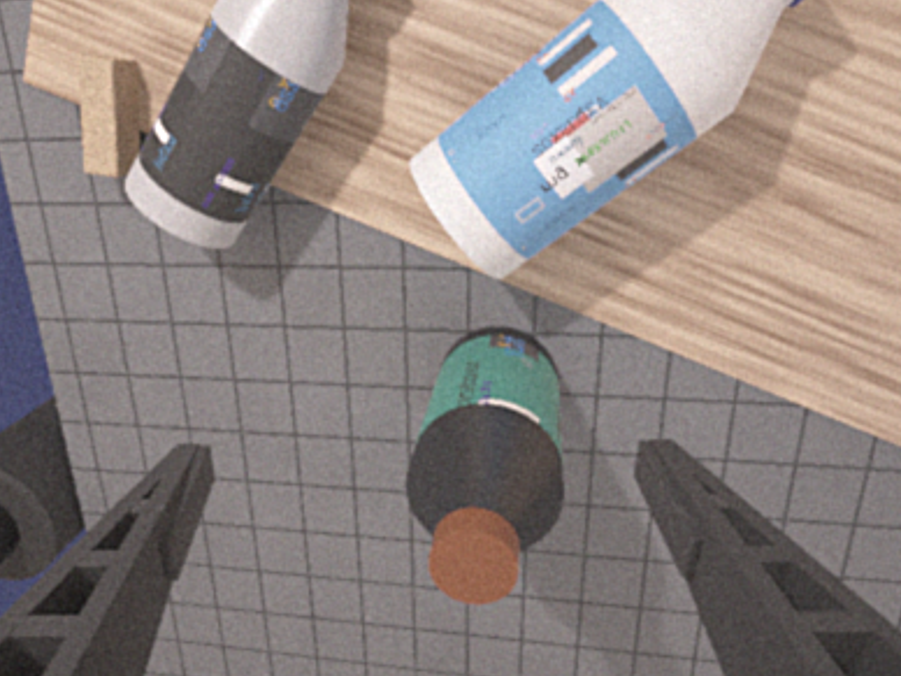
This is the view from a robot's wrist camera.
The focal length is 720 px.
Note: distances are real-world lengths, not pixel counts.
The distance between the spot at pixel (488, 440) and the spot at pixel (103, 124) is 23.7cm.
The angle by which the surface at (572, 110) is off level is 14 degrees.
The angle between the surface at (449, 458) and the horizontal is 60 degrees.
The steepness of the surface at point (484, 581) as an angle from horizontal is 0 degrees.
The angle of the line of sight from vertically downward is 21 degrees.
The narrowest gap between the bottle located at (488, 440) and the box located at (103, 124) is 18.5cm.
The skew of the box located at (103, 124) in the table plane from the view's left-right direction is 82 degrees.
